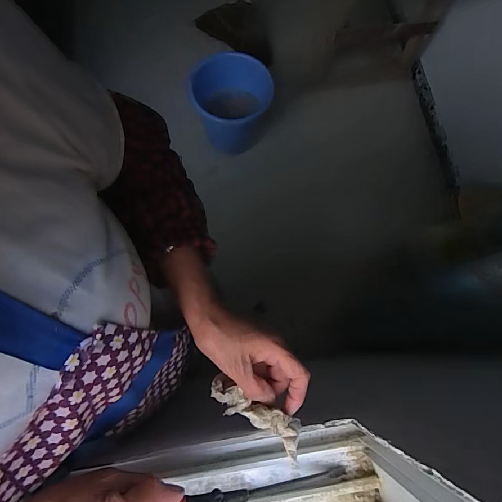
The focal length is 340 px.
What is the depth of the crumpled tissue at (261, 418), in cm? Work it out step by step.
Edge pixels: (211, 382), (298, 443)
Physical size ≈ 9.8 cm
Size in the image = sqrt((298 - 211)^2 + (443 - 382)^2) = 106 px
Depth = focal length * physical size / size in the image = 340 * 9.8 / 106 = 31.4 cm
